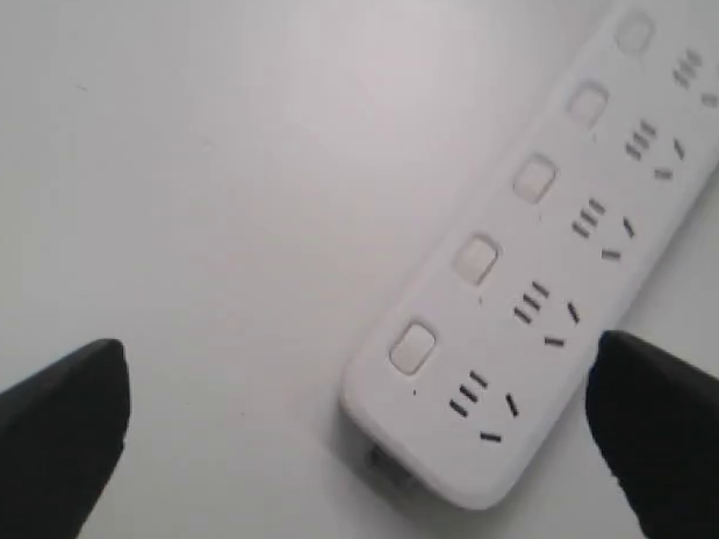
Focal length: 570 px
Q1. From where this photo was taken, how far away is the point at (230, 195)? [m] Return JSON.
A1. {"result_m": 0.248}

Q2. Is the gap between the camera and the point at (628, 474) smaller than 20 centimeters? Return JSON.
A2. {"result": true}

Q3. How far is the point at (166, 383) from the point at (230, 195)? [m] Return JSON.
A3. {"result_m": 0.082}

